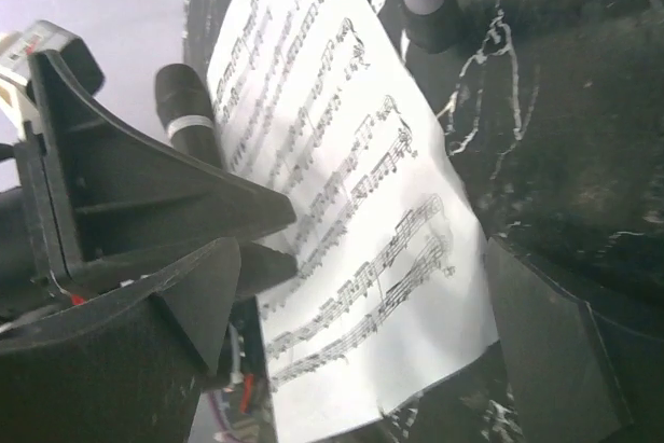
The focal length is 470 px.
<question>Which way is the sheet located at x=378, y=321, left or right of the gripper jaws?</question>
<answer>right</answer>
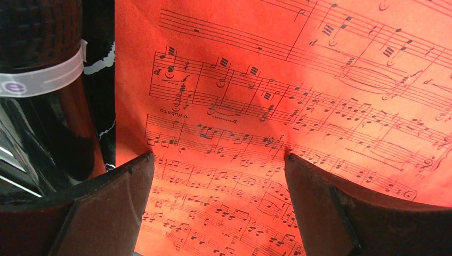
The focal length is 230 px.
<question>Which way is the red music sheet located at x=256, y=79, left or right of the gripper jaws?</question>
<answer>right</answer>
